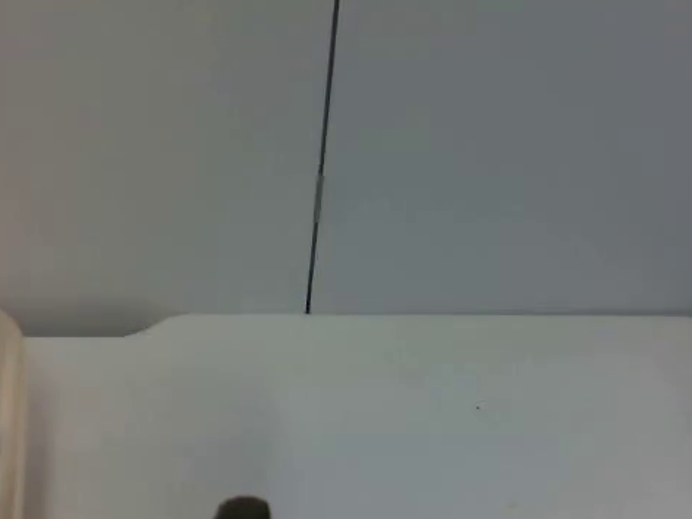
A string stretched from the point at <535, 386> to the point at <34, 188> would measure 41.8 centimetres.
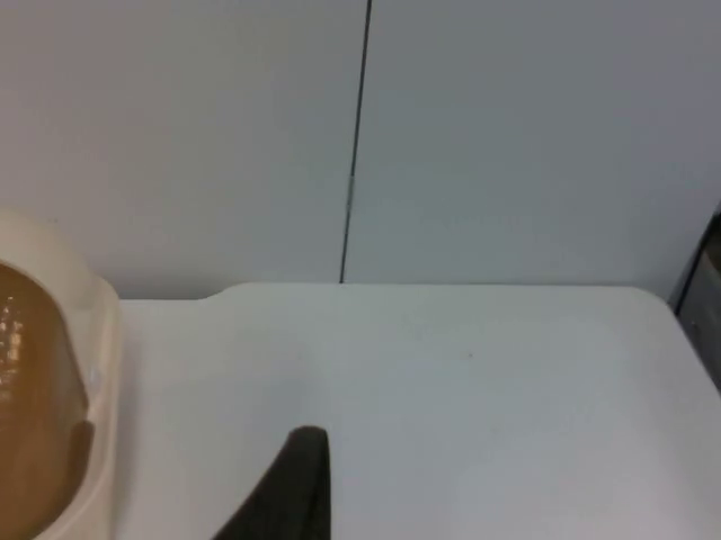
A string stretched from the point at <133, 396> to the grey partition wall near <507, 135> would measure 42.2 centimetres.
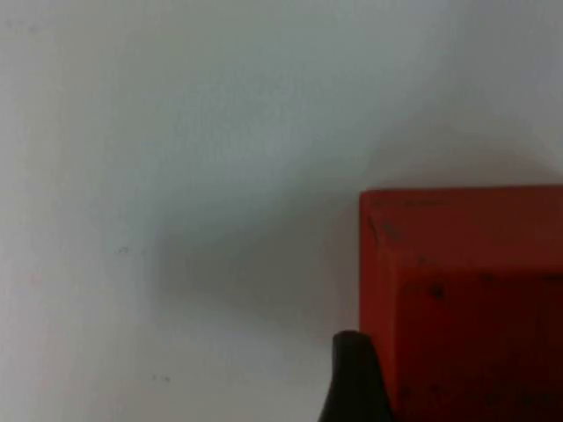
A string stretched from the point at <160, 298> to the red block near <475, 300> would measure 7.8 centimetres.
